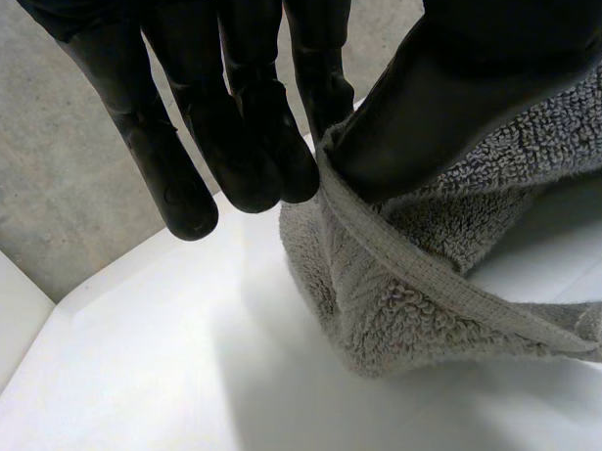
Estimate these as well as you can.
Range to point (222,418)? 21.2 centimetres.
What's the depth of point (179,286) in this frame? 40.4 centimetres.
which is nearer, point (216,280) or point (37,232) Point (216,280).
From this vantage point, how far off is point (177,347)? 30.4 centimetres.
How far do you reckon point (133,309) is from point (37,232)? 27.1 centimetres.
